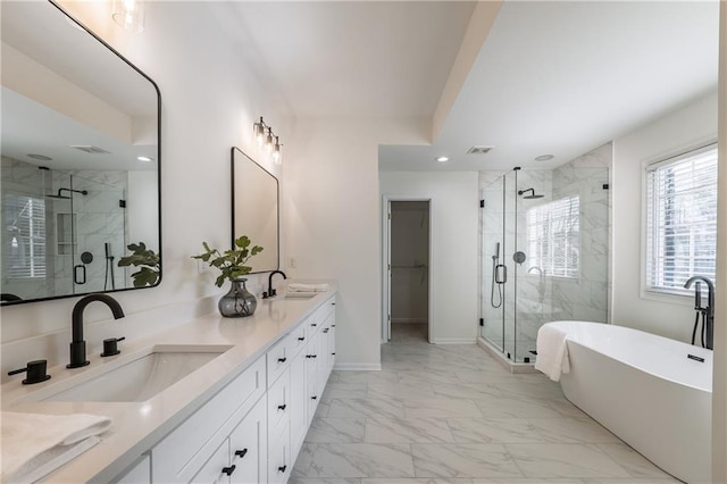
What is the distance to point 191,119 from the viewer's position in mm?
1738

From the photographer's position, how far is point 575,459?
6.60 ft

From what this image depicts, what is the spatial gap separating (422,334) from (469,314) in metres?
0.89

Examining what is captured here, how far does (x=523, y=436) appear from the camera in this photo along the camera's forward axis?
2.26 m

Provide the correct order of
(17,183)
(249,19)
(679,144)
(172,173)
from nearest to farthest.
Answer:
(17,183) < (172,173) < (249,19) < (679,144)

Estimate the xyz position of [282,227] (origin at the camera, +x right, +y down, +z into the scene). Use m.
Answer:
(-0.85, -0.15, 3.38)

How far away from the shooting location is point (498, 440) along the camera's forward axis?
221cm

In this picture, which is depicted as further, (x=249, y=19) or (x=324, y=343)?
(x=324, y=343)

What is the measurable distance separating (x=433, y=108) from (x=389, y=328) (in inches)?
119

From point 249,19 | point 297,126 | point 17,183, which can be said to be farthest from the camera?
point 297,126

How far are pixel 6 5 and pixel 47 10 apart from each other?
14cm

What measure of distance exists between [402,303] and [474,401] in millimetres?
3335

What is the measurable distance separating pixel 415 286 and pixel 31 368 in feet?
18.4

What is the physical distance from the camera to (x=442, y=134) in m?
3.14

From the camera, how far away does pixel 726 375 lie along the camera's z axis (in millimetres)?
900

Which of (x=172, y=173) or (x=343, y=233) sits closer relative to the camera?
(x=172, y=173)

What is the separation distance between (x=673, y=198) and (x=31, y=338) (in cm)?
416

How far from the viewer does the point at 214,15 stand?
1.97 meters

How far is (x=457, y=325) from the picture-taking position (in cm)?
459

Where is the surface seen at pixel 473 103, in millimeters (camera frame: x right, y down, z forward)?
(841, -1059, 2482)

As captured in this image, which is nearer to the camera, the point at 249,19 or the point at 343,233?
the point at 249,19

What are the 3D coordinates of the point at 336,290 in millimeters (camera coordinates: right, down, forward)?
(-284, 513, 3438)

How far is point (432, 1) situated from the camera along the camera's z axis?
1.88 metres
